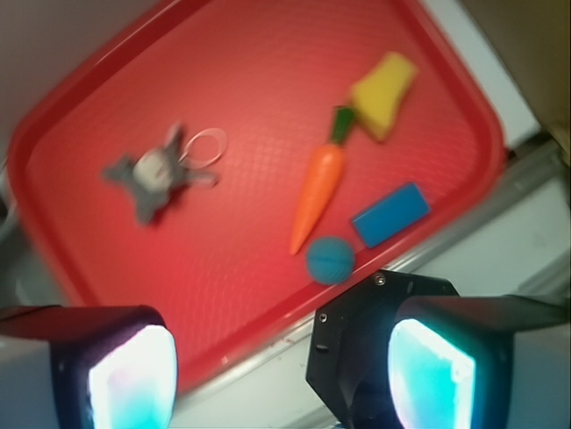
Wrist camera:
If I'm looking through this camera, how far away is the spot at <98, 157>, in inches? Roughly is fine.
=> 11 inches.
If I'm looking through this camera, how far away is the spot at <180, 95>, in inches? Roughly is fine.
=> 11 inches.
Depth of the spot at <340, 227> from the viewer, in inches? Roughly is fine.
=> 10 inches.
